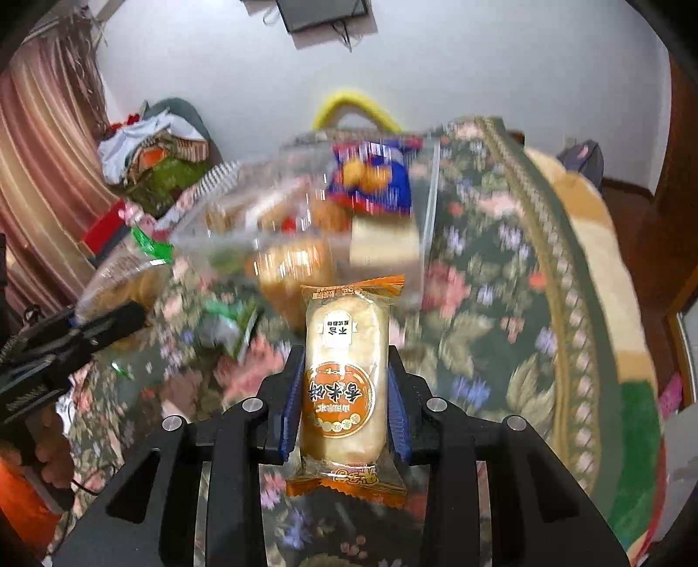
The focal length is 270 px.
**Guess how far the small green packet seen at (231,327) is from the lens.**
209 mm

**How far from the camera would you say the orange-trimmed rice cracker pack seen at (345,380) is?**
95 mm

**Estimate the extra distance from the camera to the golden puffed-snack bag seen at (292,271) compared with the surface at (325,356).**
59 mm

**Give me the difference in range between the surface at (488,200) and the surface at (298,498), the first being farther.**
141 mm

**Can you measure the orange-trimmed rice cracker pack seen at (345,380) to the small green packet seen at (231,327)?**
146 mm

